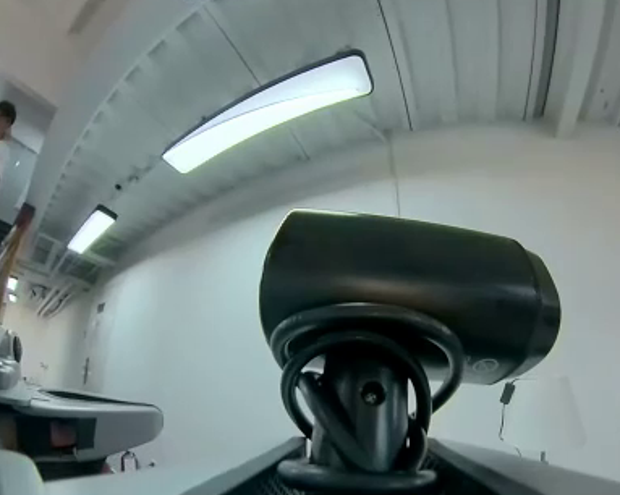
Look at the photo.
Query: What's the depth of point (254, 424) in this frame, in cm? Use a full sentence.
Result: Looking through the camera, point (254, 424) is about 99.8cm away.
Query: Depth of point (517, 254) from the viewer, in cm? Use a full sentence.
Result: From the viewpoint of this photo, point (517, 254) is 8.6cm away.
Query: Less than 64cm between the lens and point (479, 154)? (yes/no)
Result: No.
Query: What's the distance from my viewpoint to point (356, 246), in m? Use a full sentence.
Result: Point (356, 246) lies at roughly 0.097m from the camera.
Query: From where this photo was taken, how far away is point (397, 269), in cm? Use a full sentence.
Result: Looking through the camera, point (397, 269) is about 9.0cm away.
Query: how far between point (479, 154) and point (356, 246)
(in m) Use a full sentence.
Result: The direct distance between point (479, 154) and point (356, 246) works out to 1.393m.
